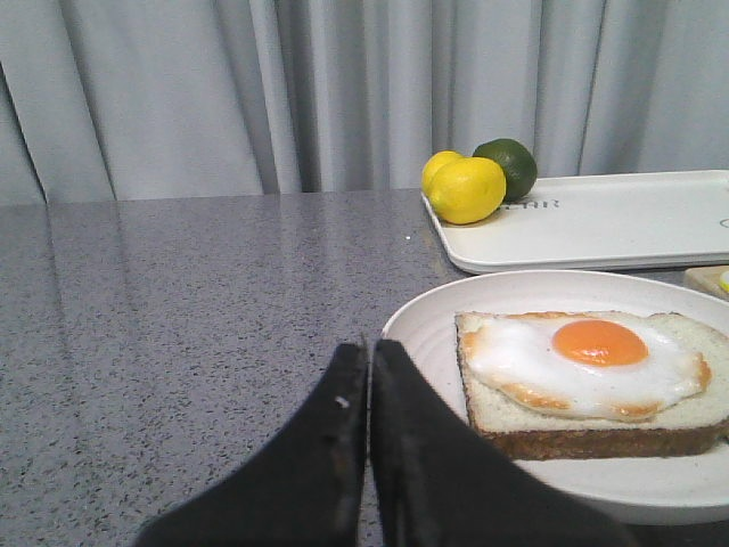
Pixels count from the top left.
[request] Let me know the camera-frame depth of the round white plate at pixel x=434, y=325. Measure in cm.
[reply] Roughly 32.7 centimetres.
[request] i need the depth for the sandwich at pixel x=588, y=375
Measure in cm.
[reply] Roughly 24.7 centimetres.
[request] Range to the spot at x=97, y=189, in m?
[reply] Roughly 0.713 metres.
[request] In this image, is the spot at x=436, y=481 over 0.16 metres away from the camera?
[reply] Nope.
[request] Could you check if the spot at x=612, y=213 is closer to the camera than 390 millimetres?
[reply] Nope.
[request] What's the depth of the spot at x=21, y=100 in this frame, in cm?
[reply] Roughly 65.9 centimetres.
